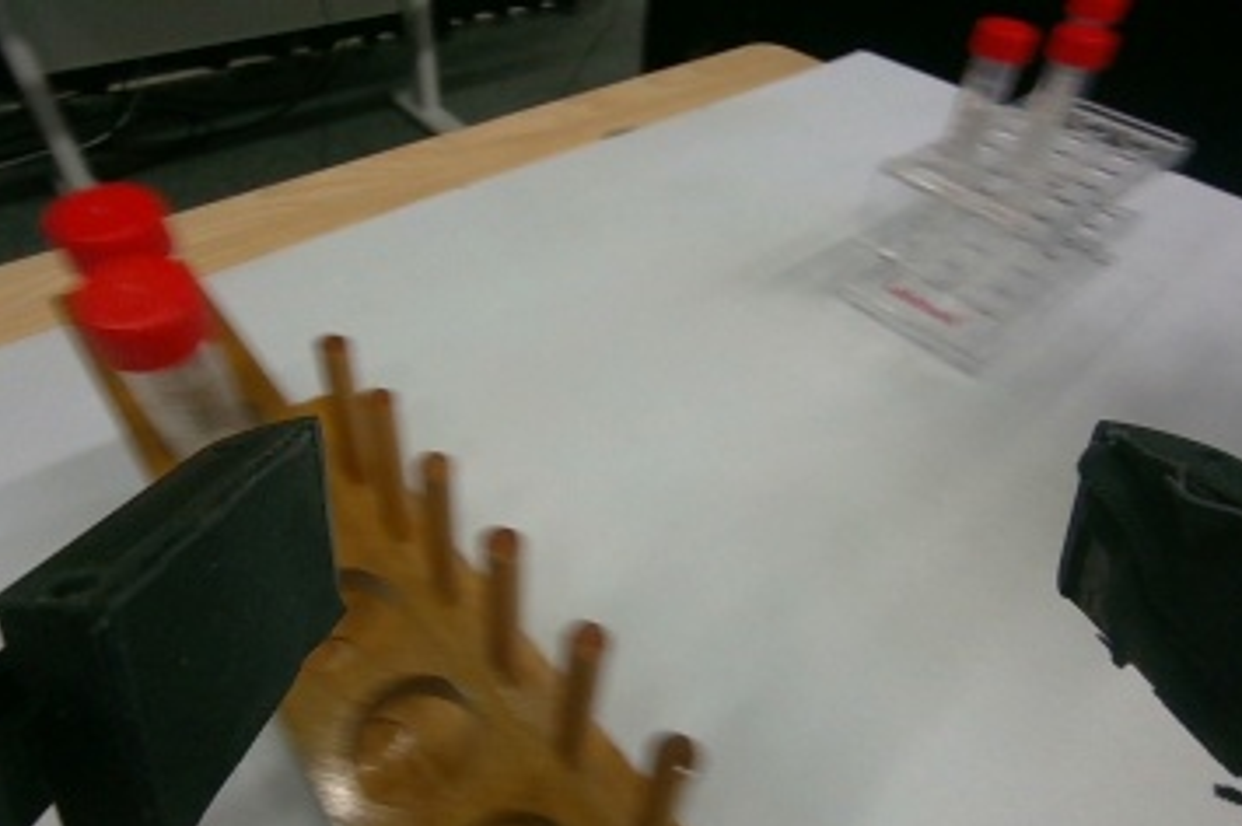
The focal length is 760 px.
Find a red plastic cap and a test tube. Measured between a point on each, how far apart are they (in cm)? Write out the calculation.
Red plastic cap: pixel (103, 218), depth ≈ 15.0 cm
Test tube: pixel (138, 306), depth ≈ 13.4 cm
Gap across the image ≈ 2.7 cm
Depth gap = 15.0 − 13.4 = 1.6 cm
Total distance = √(gap across the image² + depth gap²) = √(2.7² + 1.6²) = 3.1 cm
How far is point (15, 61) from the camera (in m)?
1.25
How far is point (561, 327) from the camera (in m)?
0.35
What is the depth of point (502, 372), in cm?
32.4
